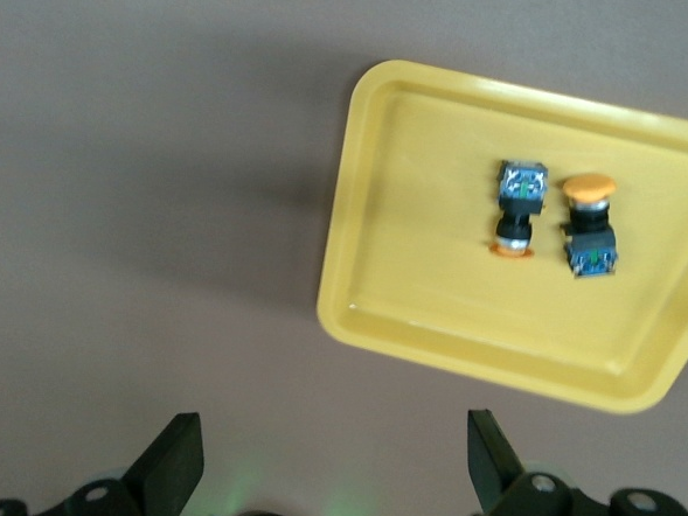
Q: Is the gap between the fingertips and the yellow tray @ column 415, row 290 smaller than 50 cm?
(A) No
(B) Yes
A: B
